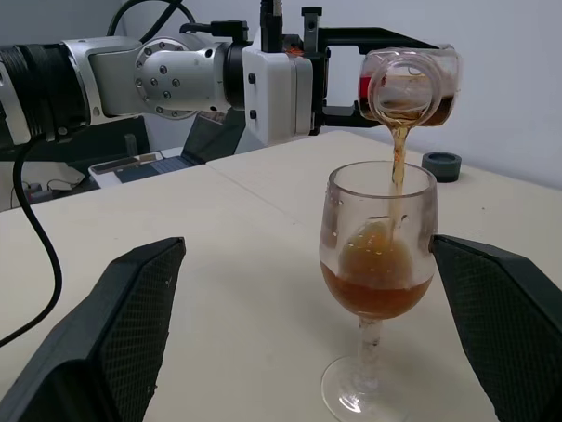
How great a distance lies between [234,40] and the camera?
0.254 meters

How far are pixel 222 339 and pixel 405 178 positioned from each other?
213 mm

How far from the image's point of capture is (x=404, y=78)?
194 millimetres

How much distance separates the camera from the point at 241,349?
0.312 meters

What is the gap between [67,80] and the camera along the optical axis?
0.242 meters

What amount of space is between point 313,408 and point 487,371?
0.215 metres

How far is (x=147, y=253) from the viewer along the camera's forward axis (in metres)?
0.082

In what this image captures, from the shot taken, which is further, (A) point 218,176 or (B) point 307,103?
(A) point 218,176

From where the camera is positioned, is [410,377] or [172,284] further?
[410,377]

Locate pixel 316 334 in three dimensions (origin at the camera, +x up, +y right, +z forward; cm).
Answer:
(-11.0, 3.1, 32.6)

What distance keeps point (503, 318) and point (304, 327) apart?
0.904ft

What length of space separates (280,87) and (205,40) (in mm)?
107

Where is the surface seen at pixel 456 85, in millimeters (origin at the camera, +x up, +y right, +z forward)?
(68, 96, 202)

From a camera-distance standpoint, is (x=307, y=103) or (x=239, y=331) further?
(x=239, y=331)

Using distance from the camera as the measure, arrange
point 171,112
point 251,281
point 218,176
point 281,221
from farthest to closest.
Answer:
point 218,176 > point 281,221 > point 251,281 > point 171,112

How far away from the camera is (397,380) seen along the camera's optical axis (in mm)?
279

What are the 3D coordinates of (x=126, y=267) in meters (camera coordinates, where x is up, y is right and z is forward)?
(-0.011, -0.031, 0.073)

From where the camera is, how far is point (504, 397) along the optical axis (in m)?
0.071

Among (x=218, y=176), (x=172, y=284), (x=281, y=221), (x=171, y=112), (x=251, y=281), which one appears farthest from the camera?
(x=218, y=176)

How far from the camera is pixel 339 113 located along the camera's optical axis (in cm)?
22.9

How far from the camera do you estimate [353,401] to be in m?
0.265

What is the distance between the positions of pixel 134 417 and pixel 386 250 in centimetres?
15.5

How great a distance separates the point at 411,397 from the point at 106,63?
1.059ft
